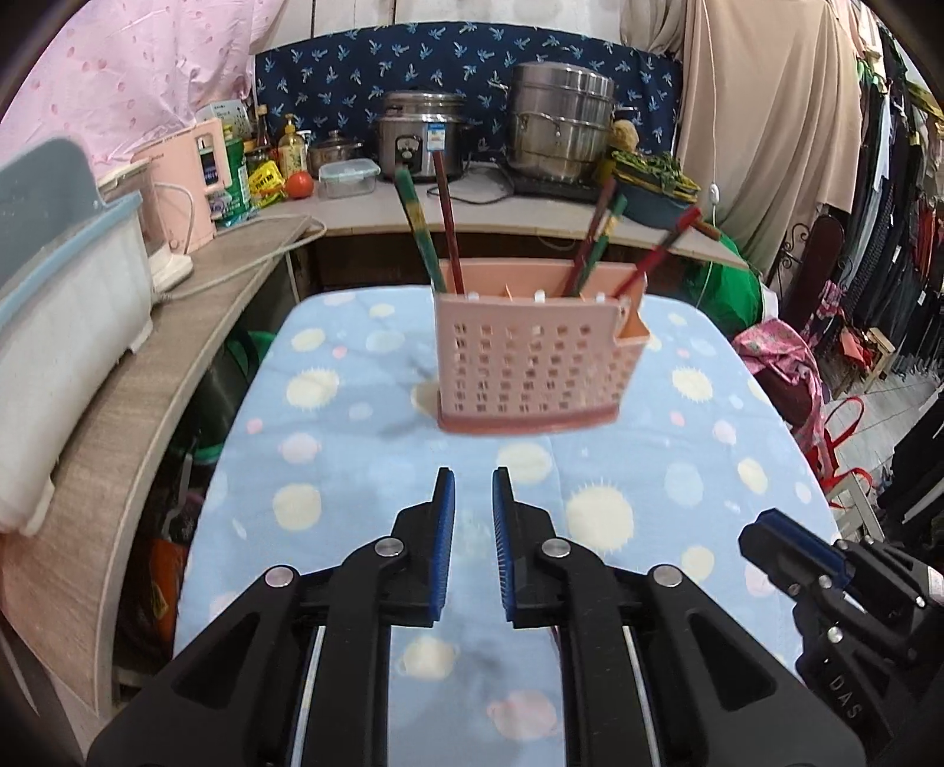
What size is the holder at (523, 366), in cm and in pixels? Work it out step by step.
Physical span ≈ 15.9 cm
Edge pixels: (541, 259), (541, 432)
Apparent span = 432 - 259 = 173 px
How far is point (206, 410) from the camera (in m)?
0.492
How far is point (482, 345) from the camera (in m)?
0.273
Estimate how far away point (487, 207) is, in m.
0.732
